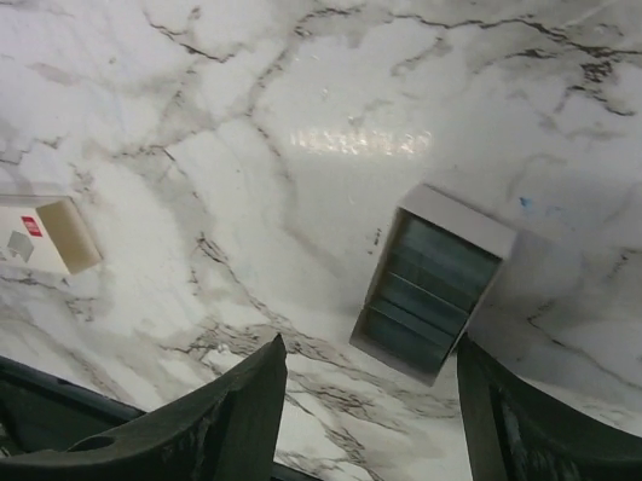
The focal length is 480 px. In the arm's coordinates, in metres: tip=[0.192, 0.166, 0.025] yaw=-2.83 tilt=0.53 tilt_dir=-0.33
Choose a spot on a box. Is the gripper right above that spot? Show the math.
Box: pixel (44, 236)
Where the gripper would land: (370, 350)
Error right in the image ≈ -0.144 m
Error up in the image ≈ 0.014 m
Image right, in the arm's axes = (cos(yaw), sin(yaw)) = (cos(-2.83), sin(-2.83)) = (-0.952, -0.307)
Image up, in the arm's axes = (-sin(yaw), cos(yaw)) = (0.307, -0.952)
Move = error right * image right + error up * image up = -0.144 * (-0.952, -0.307) + 0.014 * (0.307, -0.952) = (0.141, 0.031) m
Target = tip + move = (0.192, 0.166) + (0.141, 0.031) = (0.333, 0.197) m
Length of the move = sqrt(0.141^2 + 0.031^2) = 0.144 m
Lined up (within 0.02 m)? 0.144 >= 0.02, so no
